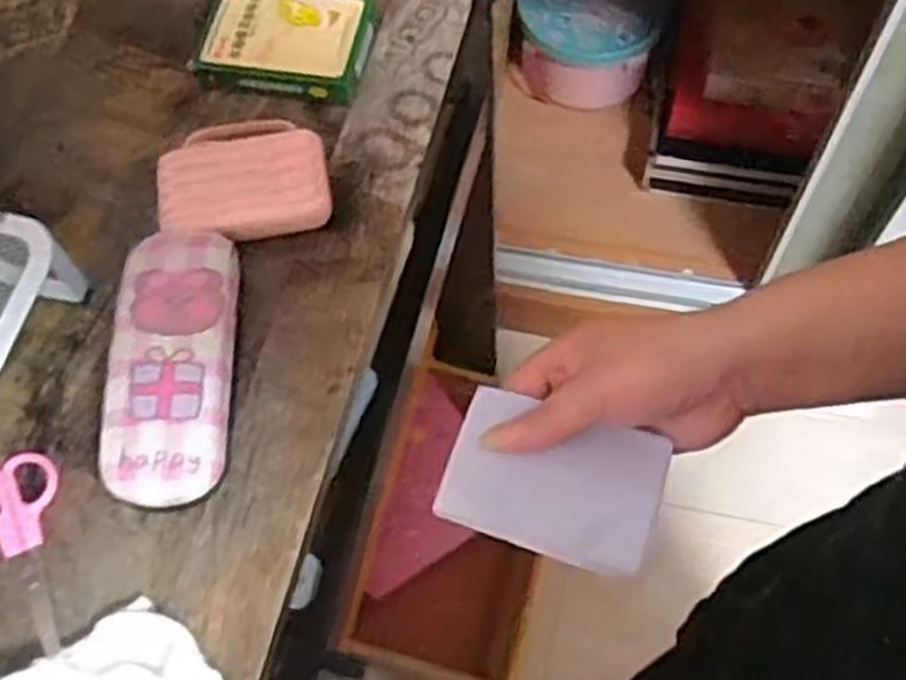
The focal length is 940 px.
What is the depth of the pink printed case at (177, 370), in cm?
50.9
